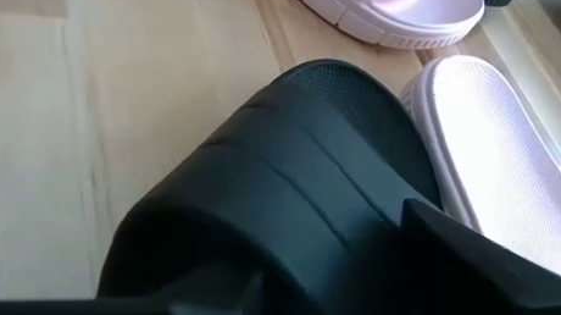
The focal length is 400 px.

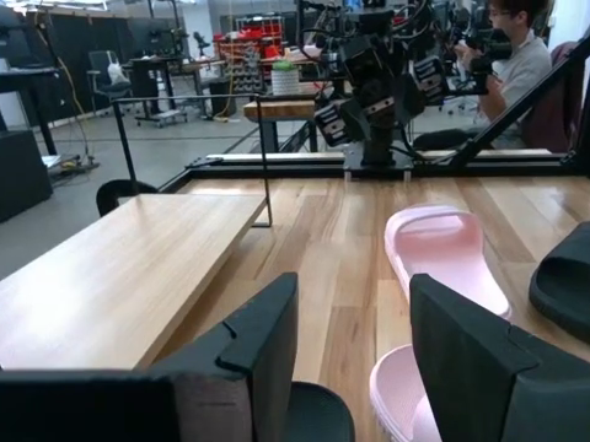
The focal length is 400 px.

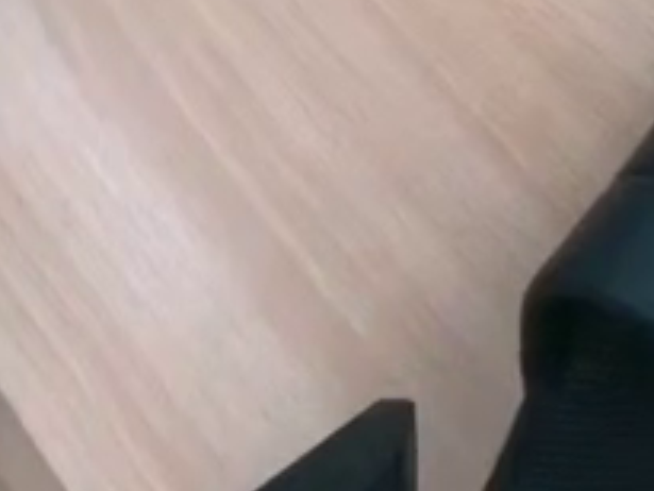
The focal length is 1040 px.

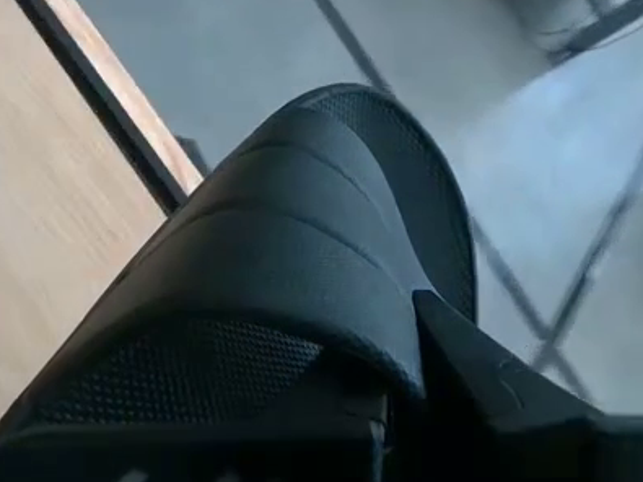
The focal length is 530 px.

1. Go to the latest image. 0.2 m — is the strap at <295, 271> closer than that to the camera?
yes
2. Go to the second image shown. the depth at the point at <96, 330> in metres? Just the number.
0.313
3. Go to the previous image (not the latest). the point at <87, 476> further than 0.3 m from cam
no
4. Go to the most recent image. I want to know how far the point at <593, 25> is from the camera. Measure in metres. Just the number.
2.559
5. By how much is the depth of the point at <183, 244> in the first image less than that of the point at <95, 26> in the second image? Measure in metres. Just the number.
4.577
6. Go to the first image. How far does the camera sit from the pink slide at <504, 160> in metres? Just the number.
0.174
